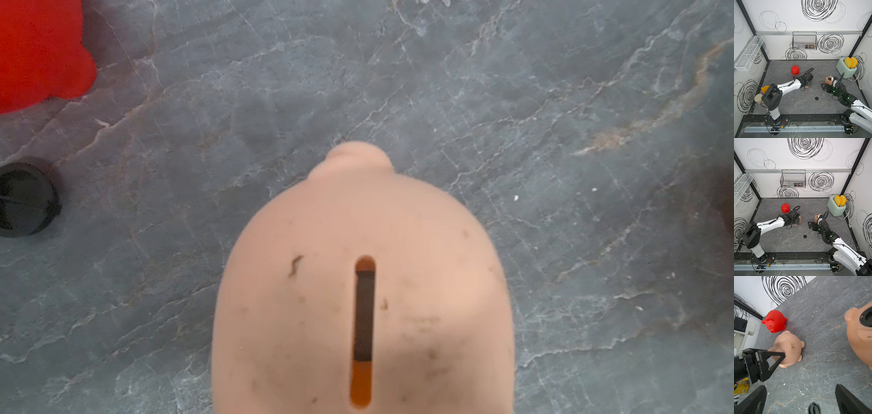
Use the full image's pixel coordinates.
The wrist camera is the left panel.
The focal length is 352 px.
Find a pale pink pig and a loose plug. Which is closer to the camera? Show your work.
Pale pink pig: pixel (360, 316), depth ≈ 8.2 cm
Loose plug: pixel (20, 198), depth ≈ 17.6 cm
Compare the depths: 8.2 < 17.6
Answer: pale pink pig
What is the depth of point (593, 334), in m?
0.191
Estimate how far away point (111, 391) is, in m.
0.173
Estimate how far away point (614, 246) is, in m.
0.198
